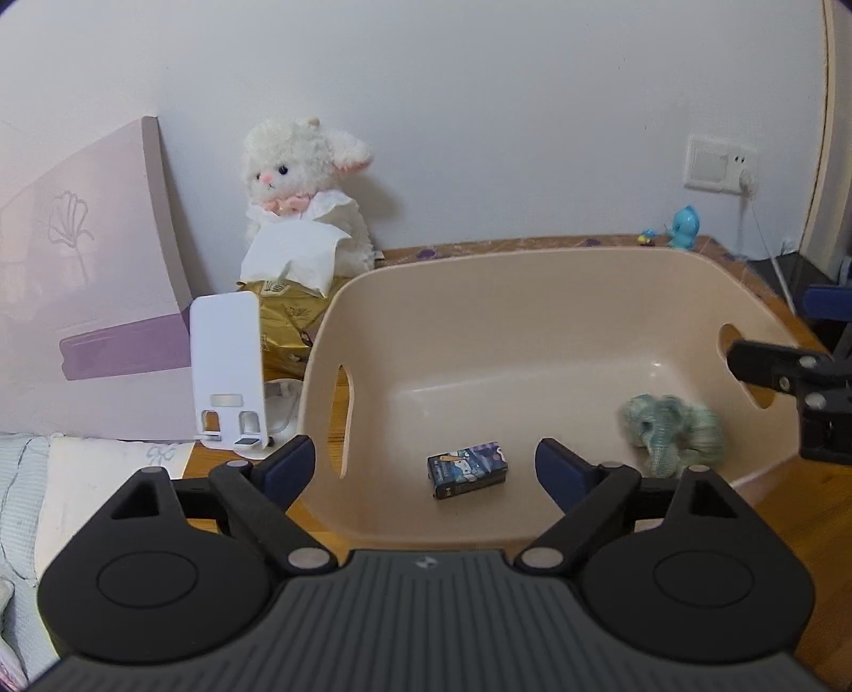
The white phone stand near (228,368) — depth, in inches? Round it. 11in
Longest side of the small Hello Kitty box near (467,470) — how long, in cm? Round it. 5cm
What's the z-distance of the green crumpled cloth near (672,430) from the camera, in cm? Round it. 24cm
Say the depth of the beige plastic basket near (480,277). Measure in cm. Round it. 29cm
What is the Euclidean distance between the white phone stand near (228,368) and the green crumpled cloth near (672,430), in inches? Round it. 13in
